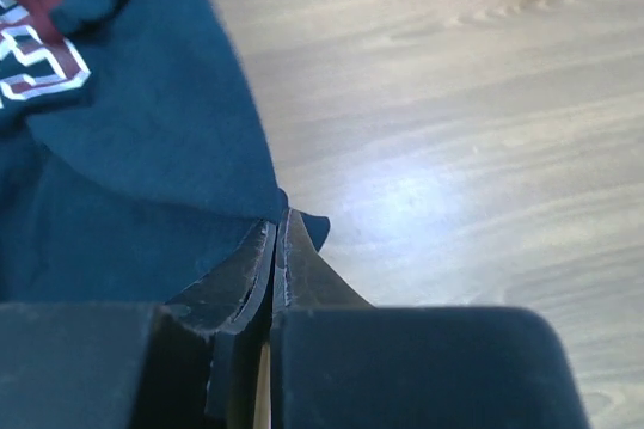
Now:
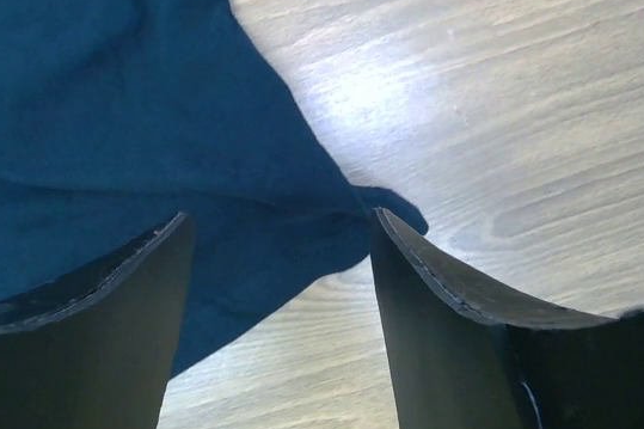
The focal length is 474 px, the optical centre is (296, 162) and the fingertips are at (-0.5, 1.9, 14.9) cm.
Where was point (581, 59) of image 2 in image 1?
[571, 176]
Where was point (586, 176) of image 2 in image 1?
[576, 263]
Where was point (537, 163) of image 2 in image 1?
[540, 250]
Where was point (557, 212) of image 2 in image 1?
[555, 289]
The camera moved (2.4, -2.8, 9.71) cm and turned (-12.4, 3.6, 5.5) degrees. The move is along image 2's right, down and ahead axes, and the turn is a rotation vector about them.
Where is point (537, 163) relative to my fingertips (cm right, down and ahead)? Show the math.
In image 1: (540, 250)
Lens distortion: small
Without the rotation = (540, 250) rotated by (12.4, -3.6, -5.5) degrees = (503, 124)
Disparity in y = 124 - 163 = -39 px
Pixels from centre = 124 - 162 = -38 px
Depth = (focal length * move down - pixels from centre * move ahead) / disparity = (474 * (-2.8) - (-38) * 9.71) / (-39) = (-1327.2 - (-368.98)) / (-39) = -958.22 / (-39) = 24.6 cm
Right of the camera = (x - centre x) * depth / focal length = (537 - 296) * 24.6 / 474 = 12.5 cm
Down from the camera = (y - centre y) * depth / focal length = (163 - 162) * 24.6 / 474 = 0.1 cm
Offset = (right, down, depth) - fingertips = (12.5, 0.1, 24.6) - (-0.5, 1.9, 14.9) = (13.0, -1.8, 9.7) cm
Is that point where the fingertips would close? no
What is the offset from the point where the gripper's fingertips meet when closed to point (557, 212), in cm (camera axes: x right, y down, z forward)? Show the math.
In image 1: (555, 289)
Lens distortion: small
Without the rotation = (555, 289) rotated by (12.4, -3.6, -5.5) degrees = (517, 159)
Disparity in y = 159 - 212 = -53 px
Pixels from centre = 159 - 162 = -3 px
Depth = (focal length * move down - pixels from centre * move ahead) / disparity = (474 * (-2.8) - (-3) * 9.71) / (-53) = (-1327.2 - (-29.13)) / (-53) = -1298.07 / (-53) = 24.5 cm
Right of the camera = (x - centre x) * depth / focal length = (557 - 296) * 24.5 / 474 = 13.5 cm
Down from the camera = (y - centre y) * depth / focal length = (212 - 162) * 24.5 / 474 = 2.6 cm
Offset = (right, down, depth) - fingertips = (13.5, 2.6, 24.5) - (-0.5, 1.9, 14.9) = (14.0, 0.7, 9.6) cm
Is that point where the fingertips would close? no
